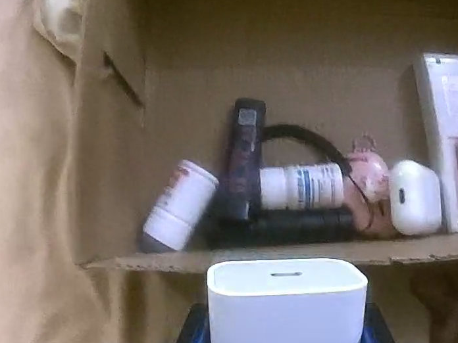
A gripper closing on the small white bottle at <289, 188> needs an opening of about 0.025 metres.
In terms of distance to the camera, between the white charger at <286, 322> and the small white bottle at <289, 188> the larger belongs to the small white bottle.
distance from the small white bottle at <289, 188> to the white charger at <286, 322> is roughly 0.136 metres
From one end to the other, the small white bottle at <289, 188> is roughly 0.047 metres.
